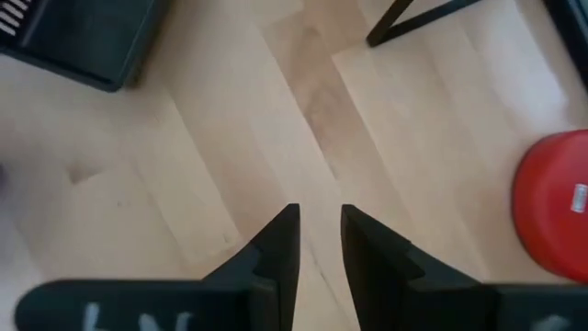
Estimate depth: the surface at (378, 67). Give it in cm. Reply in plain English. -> Estimated at 28.0 cm.
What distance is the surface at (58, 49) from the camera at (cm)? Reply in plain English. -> Close to 23.3 cm.
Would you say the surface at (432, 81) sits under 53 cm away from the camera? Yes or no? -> yes
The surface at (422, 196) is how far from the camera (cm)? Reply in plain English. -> 27.8 cm.
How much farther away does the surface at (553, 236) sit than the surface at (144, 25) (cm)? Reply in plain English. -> About 5.0 cm.
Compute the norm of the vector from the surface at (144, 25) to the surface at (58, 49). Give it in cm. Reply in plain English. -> Around 7.4 cm.
